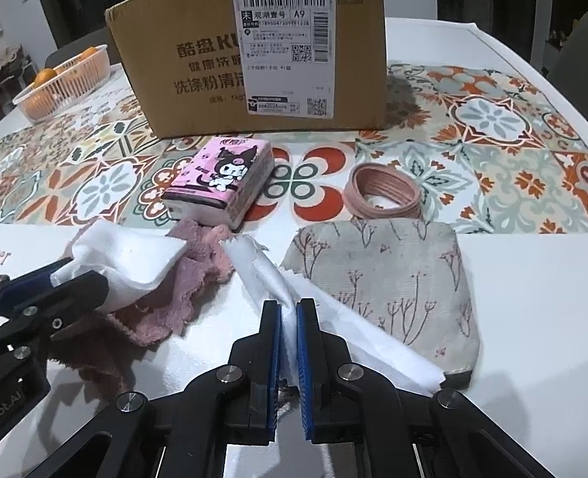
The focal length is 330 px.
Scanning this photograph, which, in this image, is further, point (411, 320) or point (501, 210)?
point (501, 210)

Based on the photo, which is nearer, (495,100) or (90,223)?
(90,223)

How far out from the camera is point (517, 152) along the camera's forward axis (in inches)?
8.50

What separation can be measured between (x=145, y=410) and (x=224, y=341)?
95mm

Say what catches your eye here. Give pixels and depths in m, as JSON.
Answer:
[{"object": "pink cloth", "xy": [176, 282], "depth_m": 0.170}, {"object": "towel", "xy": [128, 255], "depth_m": 0.169}, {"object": "grey floral pouch", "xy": [393, 270], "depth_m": 0.145}]

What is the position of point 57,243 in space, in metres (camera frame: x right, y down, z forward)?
(-0.202, 0.006, 0.226)

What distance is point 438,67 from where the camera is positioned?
0.340m

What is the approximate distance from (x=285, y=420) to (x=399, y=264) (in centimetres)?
8.7

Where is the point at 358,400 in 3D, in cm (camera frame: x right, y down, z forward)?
(1.6, 3.8, 7.0)

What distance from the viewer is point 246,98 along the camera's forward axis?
9.85 inches

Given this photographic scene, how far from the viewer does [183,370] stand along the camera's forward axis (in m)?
0.147

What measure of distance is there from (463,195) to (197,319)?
18.1 centimetres

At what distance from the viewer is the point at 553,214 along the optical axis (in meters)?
0.171

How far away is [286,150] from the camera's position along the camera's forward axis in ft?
0.835

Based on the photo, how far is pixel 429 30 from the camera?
46.3cm

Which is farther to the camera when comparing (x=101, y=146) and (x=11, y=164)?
(x=11, y=164)

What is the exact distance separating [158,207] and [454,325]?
21.3 cm

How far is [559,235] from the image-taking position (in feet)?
0.523
